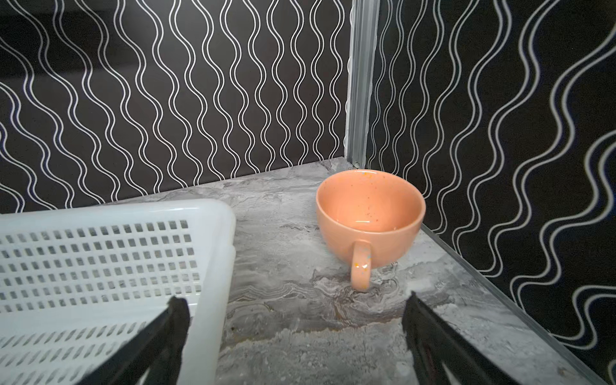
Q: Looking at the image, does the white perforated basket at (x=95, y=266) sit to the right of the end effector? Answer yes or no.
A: no
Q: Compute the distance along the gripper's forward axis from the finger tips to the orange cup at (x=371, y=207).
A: 19.2 cm
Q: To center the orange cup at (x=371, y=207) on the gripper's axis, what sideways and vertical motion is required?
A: right 10.6 cm and down 7.2 cm
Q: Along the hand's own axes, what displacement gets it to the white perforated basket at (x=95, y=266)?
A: left 19.5 cm, down 7.3 cm and forward 9.5 cm
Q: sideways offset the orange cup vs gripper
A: right 10.6 cm
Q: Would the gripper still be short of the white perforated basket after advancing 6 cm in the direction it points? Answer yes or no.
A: yes
